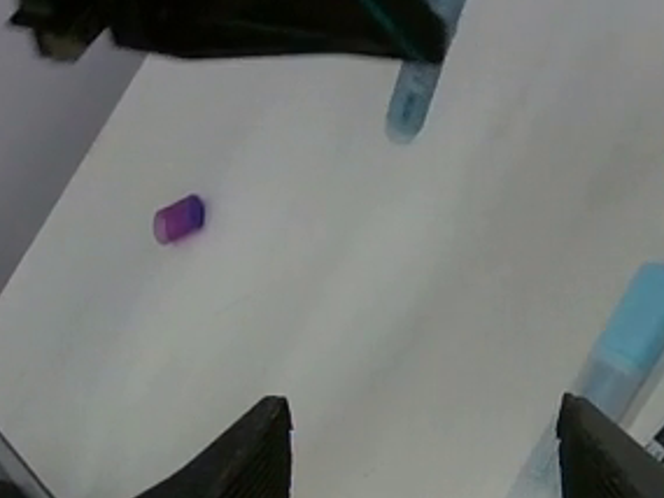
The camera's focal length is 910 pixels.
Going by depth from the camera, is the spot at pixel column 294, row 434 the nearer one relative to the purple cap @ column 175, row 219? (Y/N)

Y

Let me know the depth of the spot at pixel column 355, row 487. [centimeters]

42.3 cm.

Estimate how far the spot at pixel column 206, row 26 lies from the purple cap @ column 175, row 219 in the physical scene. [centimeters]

36.1 cm

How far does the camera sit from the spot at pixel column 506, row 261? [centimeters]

Around 42.2 cm.

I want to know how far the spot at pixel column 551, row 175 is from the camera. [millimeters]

427 mm.

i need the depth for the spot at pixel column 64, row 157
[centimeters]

It's 80.0 cm away.

